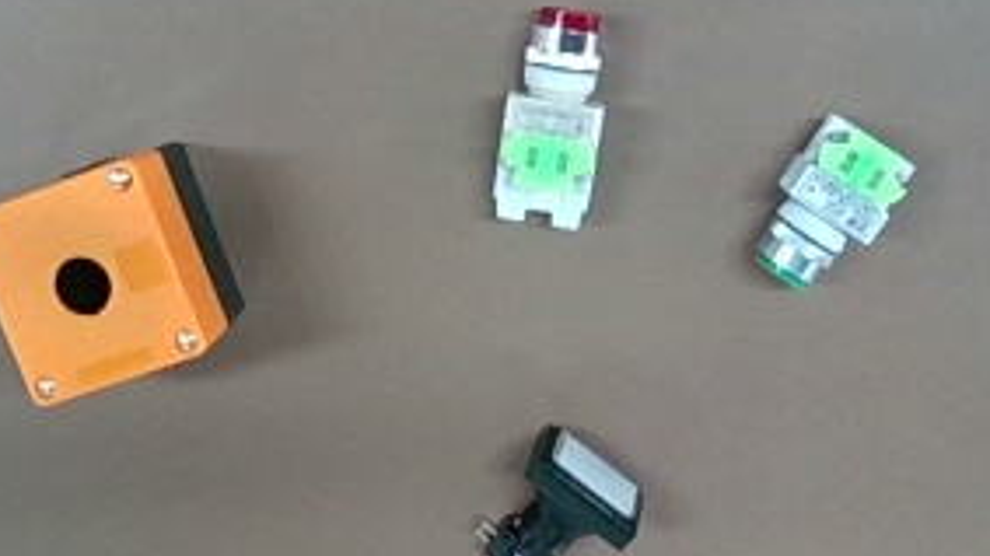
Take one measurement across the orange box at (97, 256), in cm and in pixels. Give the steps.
True span ≈ 7.7 cm
Edges: (68, 177), (142, 374)
Apparent span = √((142 − 68)² + (374 − 177)²) = 210 px
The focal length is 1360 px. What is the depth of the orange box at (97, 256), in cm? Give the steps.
Distance from the camera = focal length × true span / apparent span = 1360 × 7.7 / 210 = 49.9 cm
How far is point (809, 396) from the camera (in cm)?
55.1
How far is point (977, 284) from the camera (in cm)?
53.8
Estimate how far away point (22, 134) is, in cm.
54.8
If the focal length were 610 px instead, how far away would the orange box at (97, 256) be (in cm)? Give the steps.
Distance from the camera = focal length × true span / apparent span = 610 × 7.7 / 210 = 22.4 cm
